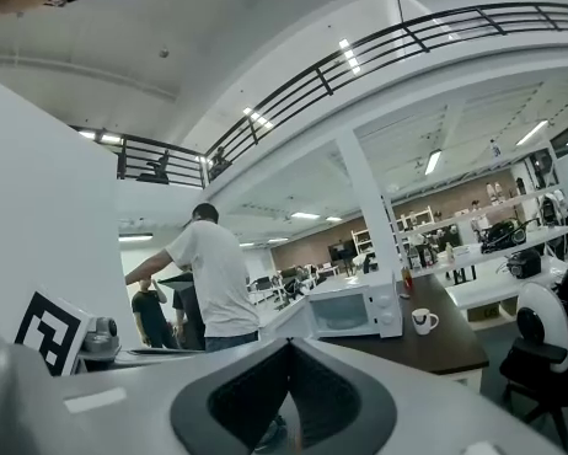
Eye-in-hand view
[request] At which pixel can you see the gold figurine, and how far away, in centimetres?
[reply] Not found.
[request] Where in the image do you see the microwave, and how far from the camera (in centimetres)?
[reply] (354,310), 81 cm
